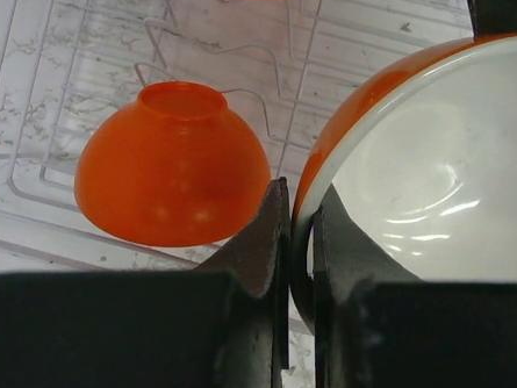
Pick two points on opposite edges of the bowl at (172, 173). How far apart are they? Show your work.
Physical span ≈ 9.1 cm
Edges: (106, 231), (240, 118)
Span in pixels = √((240 - 106)² + (231 - 118)²) = 175 px
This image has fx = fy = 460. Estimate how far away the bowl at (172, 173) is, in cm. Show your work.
Distance from the camera = focal length × physical span / span in pixels = 460 × 9.1 / 175 = 23.9 cm
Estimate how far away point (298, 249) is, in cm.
8.9
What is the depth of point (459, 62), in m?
0.10
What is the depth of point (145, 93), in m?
0.25
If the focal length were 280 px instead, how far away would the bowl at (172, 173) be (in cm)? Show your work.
Distance from the camera = focal length × physical span / span in pixels = 280 × 9.1 / 175 = 14.6 cm
